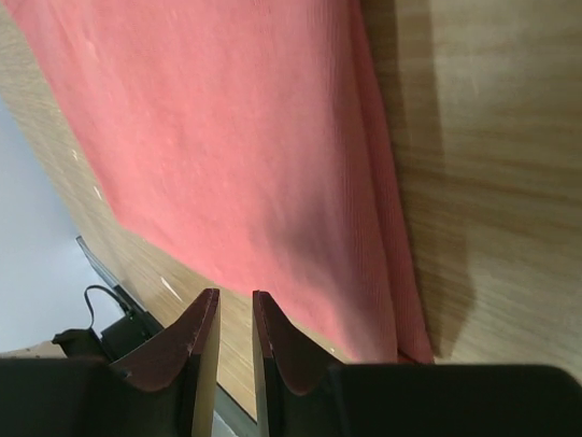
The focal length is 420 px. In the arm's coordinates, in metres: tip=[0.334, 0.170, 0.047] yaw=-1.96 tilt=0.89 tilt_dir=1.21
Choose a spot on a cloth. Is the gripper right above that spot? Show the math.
Cloth: pixel (222, 109)
Spot straight below the gripper: (279, 266)
Offset right in the image ≈ -0.031 m
Offset up in the image ≈ 0.051 m
Image right, in the arm's axes = (cos(yaw), sin(yaw)) = (cos(-1.96), sin(-1.96)) = (-0.379, -0.925)
Image up, in the arm's axes = (-sin(yaw), cos(yaw)) = (0.925, -0.379)
Move = offset right · image right + offset up · image up = -0.031 · (-0.379, -0.925) + 0.051 · (0.925, -0.379) = (0.059, 0.009) m
Goal = tip + move = (0.334, 0.170) + (0.059, 0.009) = (0.393, 0.179) m
Distance to move = √(0.059² + 0.009²) = 0.060 m
Lined up (within 0.02 m)? 0.060 ≥ 0.02, so no
